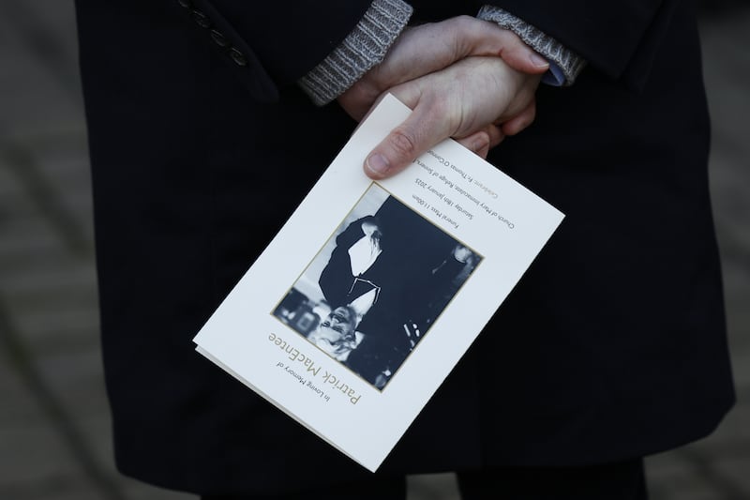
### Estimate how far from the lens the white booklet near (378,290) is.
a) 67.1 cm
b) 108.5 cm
b)

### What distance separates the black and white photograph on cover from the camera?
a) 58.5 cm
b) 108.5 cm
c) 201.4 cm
b)

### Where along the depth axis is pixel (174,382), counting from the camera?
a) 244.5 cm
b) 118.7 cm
b)

